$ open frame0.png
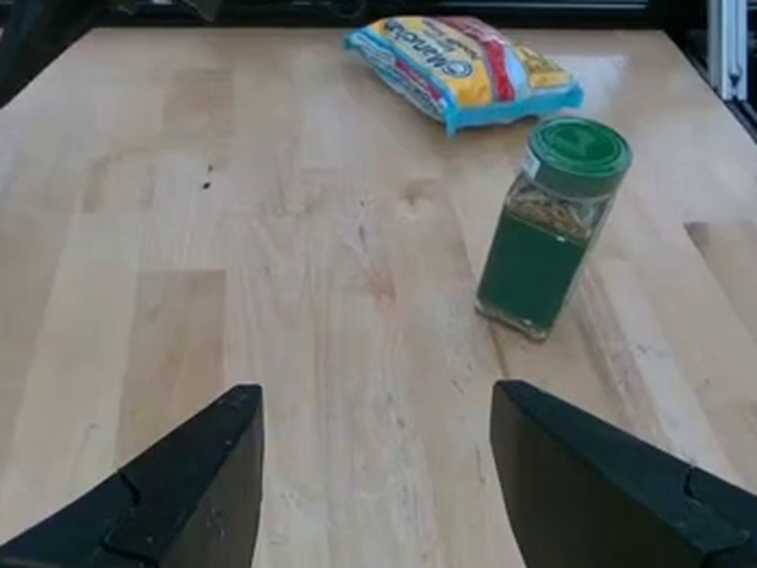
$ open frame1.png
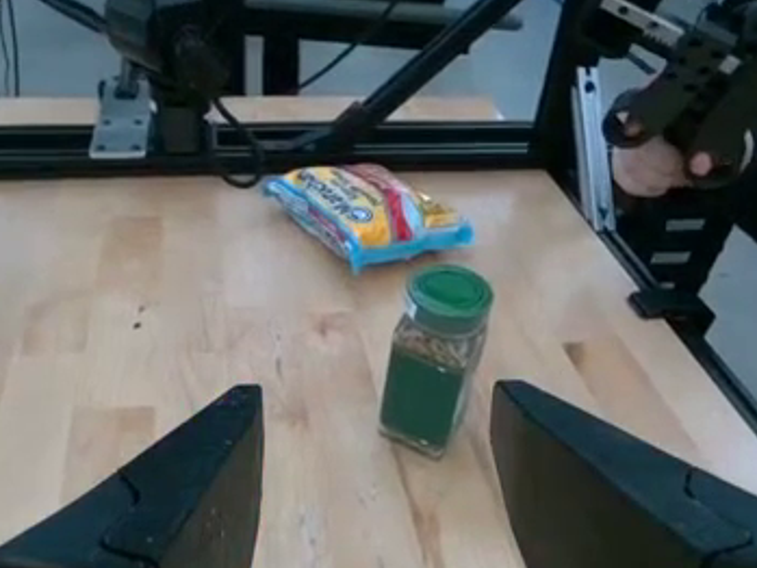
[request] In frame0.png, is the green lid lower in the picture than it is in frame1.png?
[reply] No
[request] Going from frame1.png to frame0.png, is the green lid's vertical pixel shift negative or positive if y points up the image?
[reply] Positive
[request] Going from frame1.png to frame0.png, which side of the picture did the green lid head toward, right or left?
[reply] Right
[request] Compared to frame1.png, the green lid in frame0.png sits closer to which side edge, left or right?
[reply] Right
